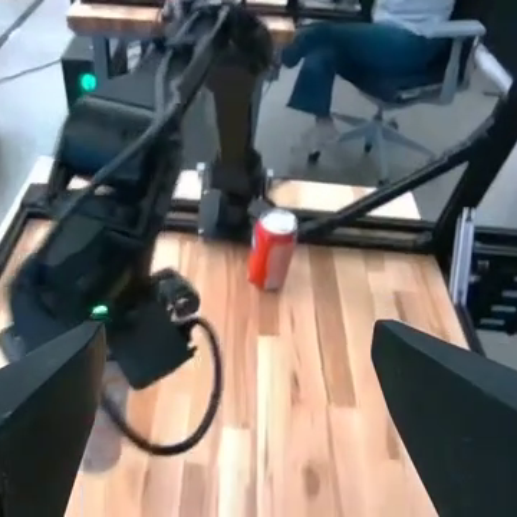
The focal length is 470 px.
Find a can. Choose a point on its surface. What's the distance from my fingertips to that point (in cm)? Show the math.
Where the fingertips would meet: at (244, 344), depth: about 11.0 cm
Can: at (276, 224), depth: about 67.2 cm
Forward = object depth - fingertip depth = 67.2 - 11.0 = 56.2 cm
Right of the fingertips: about 9.8 cm
Down from the fingertips: about -7.4 cm
Distance = sqrt(forward^2 + right^2 + down^2) = sqrt(56.2^2 + 9.8^2 + (-7.4)^2) = 57.5 cm
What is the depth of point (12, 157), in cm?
243.5
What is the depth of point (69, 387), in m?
0.084
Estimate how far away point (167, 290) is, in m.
0.422
